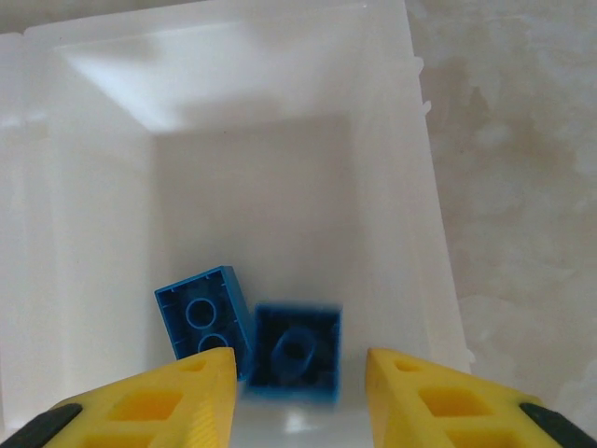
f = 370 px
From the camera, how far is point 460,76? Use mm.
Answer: Roughly 190 millimetres.
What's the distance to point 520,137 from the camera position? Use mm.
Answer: Roughly 184 millimetres.
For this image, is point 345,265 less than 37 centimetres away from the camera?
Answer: Yes.
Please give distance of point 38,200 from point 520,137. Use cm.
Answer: Roughly 20.8 centimetres.
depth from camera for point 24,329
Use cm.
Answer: Roughly 10.5 centimetres.
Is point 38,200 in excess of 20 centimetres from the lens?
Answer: No.
